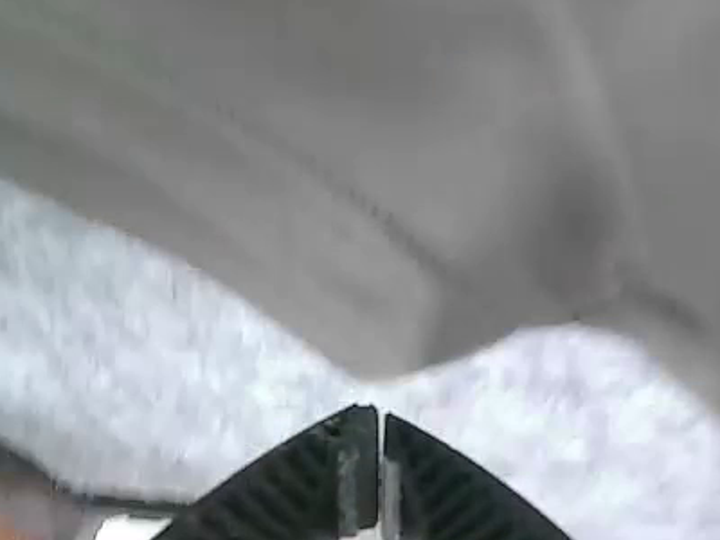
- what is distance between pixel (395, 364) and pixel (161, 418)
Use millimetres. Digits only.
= 67
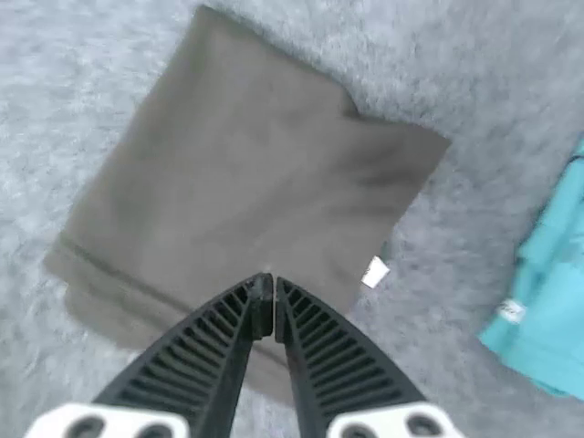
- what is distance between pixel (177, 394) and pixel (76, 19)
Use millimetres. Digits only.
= 246
